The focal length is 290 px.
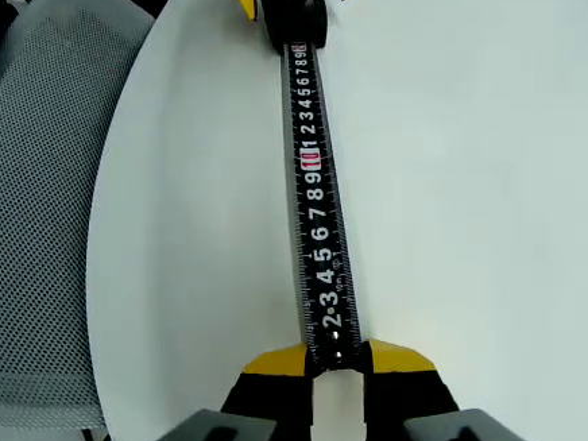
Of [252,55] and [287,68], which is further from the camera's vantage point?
[252,55]

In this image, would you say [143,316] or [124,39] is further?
[124,39]

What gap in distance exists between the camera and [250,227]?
154 mm

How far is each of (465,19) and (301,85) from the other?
7.20 inches

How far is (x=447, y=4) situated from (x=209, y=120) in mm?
247

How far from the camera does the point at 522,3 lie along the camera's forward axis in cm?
18.2

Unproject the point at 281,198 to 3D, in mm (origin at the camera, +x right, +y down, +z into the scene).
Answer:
(-7, -12, 156)

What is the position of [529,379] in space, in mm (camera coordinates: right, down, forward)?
(123, 92, 98)

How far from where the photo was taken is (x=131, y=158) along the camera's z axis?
19.0cm

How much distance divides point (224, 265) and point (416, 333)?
0.344ft

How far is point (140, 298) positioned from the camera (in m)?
0.15

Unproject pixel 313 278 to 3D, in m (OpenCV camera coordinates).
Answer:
(0.008, 0.025, 0.123)

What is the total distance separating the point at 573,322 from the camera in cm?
9.9

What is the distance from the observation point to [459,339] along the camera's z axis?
116 mm

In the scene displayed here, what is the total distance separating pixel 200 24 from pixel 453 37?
0.801ft

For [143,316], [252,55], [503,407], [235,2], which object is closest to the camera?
[503,407]

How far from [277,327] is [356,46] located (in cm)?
19.8

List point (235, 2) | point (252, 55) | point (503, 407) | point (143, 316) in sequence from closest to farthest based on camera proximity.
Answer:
point (503, 407) → point (143, 316) → point (252, 55) → point (235, 2)

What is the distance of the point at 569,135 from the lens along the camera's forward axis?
0.13 m

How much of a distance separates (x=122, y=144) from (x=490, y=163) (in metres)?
0.27

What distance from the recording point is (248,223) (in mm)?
155

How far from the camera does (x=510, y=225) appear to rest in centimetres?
12.6
